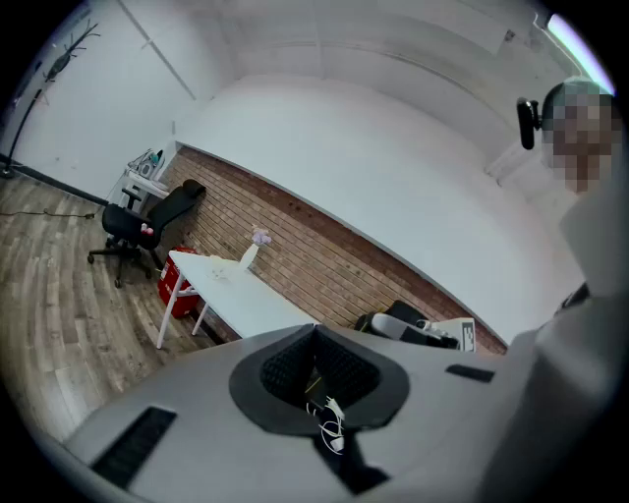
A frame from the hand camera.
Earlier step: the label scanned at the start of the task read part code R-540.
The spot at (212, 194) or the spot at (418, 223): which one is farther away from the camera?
spot at (212, 194)

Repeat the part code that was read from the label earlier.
R-540

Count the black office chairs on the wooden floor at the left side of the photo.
One chair

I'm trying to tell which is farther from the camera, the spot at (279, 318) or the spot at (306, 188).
spot at (306, 188)

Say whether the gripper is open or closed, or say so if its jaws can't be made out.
Can't tell; no clear jaws visible

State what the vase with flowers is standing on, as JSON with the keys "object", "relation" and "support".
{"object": "vase with flowers", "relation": "on", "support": "white table"}

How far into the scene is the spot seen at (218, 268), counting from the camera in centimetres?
63.7

